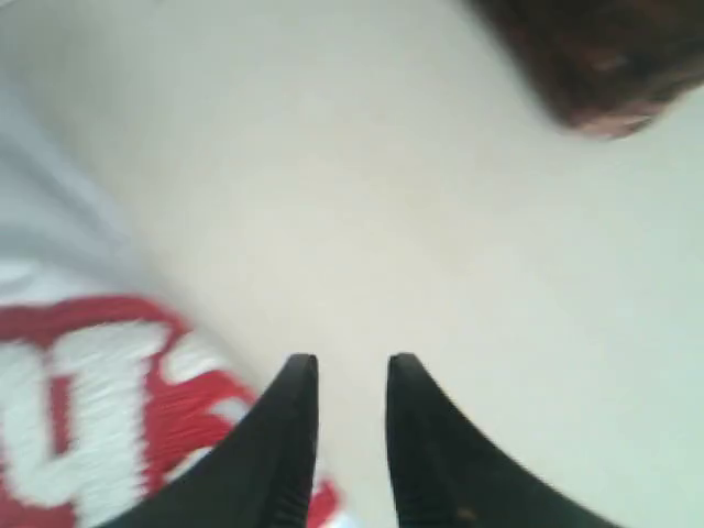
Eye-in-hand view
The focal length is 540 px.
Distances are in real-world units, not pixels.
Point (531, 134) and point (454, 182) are 0.047 metres apart.
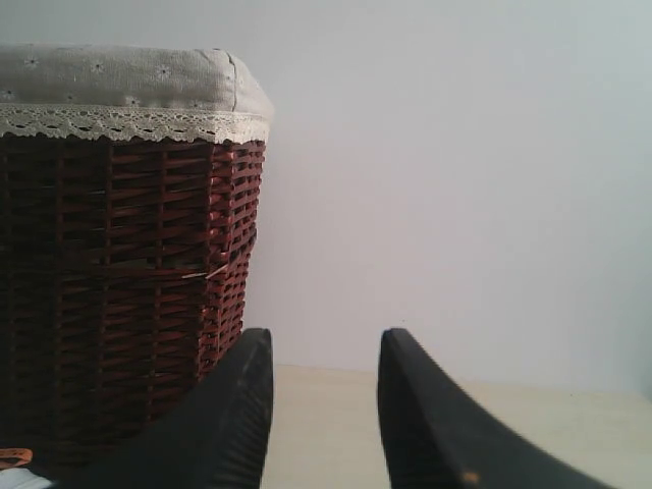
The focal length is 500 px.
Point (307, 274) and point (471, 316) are 0.226 metres apart.
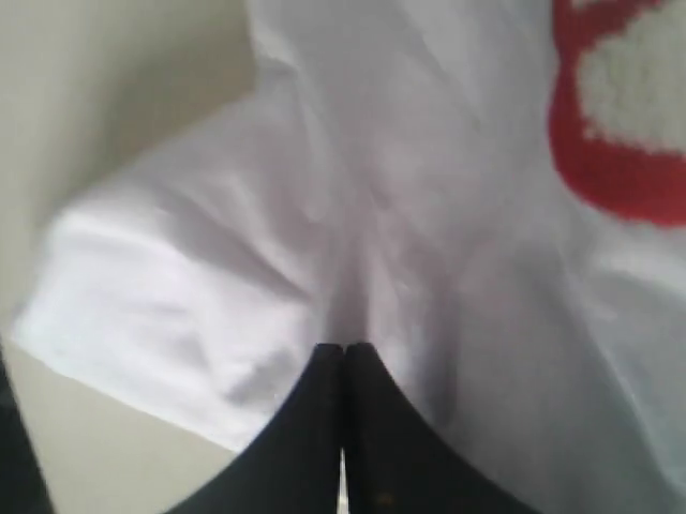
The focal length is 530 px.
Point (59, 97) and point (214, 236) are 0.070 metres apart.
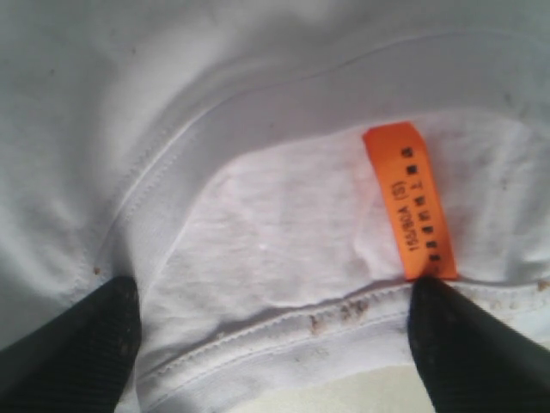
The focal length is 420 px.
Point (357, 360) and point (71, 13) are 0.121 metres apart.
